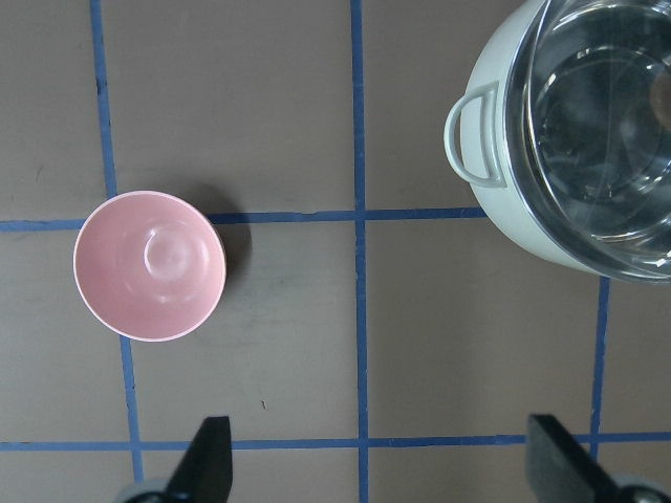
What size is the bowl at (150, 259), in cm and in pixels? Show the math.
Real size ≈ 13.3 cm
Edges: (94, 211), (203, 320)
Size in pixels = √((203 − 94)² + (320 − 211)²) = 154 px
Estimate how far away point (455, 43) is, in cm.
44.5
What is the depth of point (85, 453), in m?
0.52
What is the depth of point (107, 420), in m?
0.51
